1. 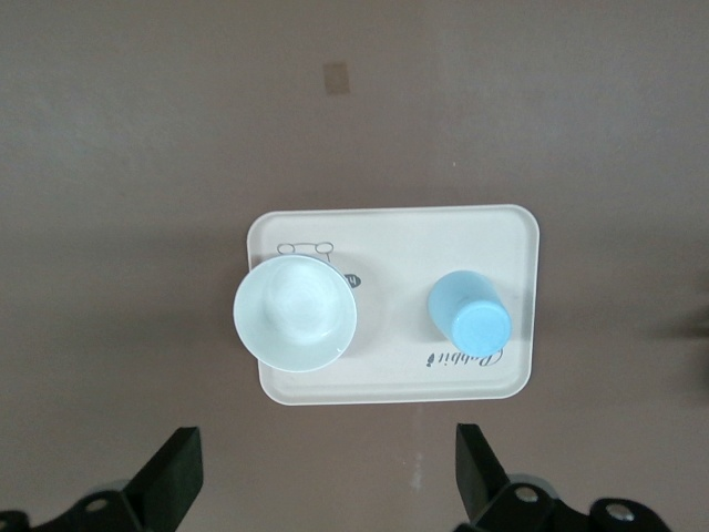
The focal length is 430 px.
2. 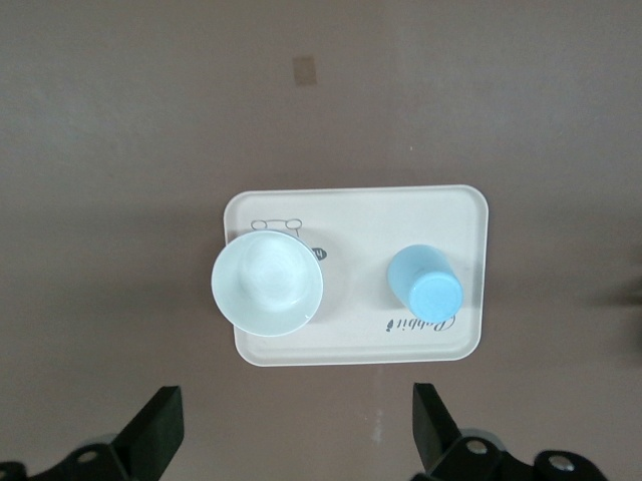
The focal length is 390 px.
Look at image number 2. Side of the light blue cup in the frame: right.
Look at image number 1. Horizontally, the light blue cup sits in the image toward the right.
